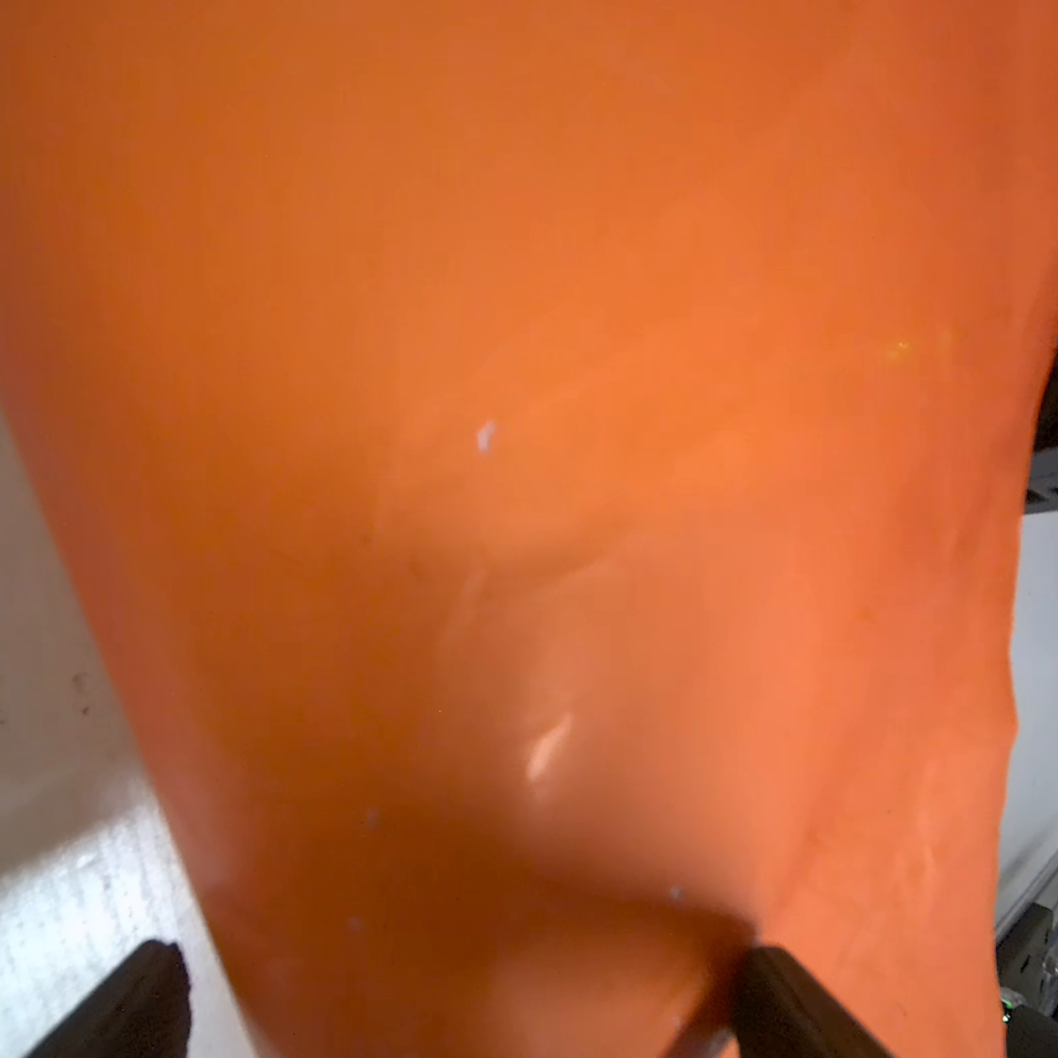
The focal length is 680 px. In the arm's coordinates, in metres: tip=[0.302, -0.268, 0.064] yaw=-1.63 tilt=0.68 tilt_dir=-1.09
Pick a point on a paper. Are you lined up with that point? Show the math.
Paper: pixel (544, 468)
Going straight down, the gripper lands at: (309, 841)
Offset right in the picture: about -0.011 m (measured in the arm's xy plane; from this camera angle, the point appears right of the landing spot)
Offset up in the picture: about 0.065 m
Picture right, in the arm's axes = (cos(yaw), sin(yaw)) = (cos(-1.63), sin(-1.63)) = (-0.059, -0.998)
Picture up, in the arm's axes = (-sin(yaw), cos(yaw)) = (0.998, -0.059)
Move = offset right * picture right + offset up * picture up = -0.011 * (-0.059, -0.998) + 0.065 * (0.998, -0.059) = (0.066, 0.007) m
New position = tip + move = (0.302, -0.268) + (0.066, 0.007) = (0.368, -0.261) m
Length of the move = sqrt(0.066^2 + 0.007^2) = 0.066 m
Lined up (within 0.02 m)? 0.066 >= 0.02, so no
